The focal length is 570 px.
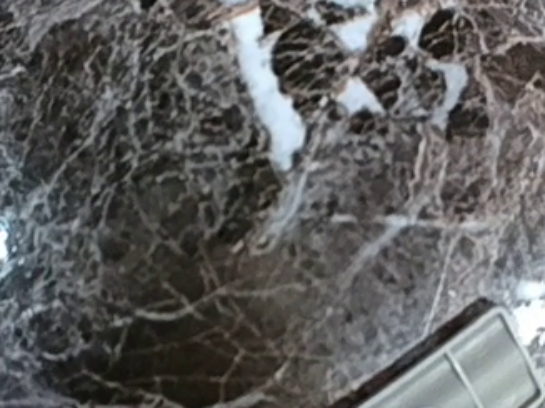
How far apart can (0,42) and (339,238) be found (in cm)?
6.5

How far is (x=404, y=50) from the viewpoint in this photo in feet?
0.304

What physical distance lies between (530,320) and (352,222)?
0.134ft

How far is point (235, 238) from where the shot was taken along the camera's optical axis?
9.2 centimetres

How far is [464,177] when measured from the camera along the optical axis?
0.096 meters

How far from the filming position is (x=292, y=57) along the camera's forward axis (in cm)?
9.1

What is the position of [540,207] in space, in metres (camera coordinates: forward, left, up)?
(0.098, -0.050, 0.000)

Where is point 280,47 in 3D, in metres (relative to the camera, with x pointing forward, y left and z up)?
(0.090, -0.001, 0.025)

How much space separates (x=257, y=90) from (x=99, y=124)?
0.084ft

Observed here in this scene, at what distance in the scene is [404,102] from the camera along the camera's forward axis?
0.093 meters

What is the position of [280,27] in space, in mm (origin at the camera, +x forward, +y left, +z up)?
(90, -2, 29)

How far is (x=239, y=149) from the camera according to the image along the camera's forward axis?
9.1 cm

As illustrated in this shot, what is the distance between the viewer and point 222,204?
0.091 metres

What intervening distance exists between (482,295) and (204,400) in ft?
0.174

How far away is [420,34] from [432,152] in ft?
0.067

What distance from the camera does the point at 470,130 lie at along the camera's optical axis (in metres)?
0.095

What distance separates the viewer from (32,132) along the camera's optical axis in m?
0.086
